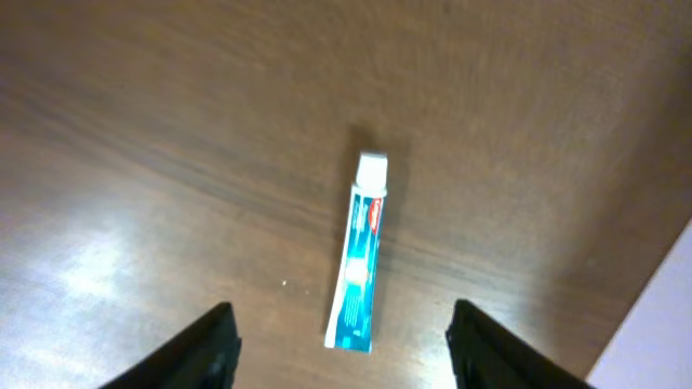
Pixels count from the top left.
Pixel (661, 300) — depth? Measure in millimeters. 245 mm
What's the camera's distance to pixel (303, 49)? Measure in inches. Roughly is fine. 8 in
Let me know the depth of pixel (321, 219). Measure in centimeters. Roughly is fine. 24 cm
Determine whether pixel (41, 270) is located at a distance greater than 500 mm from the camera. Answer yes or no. no
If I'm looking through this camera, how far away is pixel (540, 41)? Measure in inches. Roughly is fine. 8 in
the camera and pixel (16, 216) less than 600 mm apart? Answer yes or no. yes
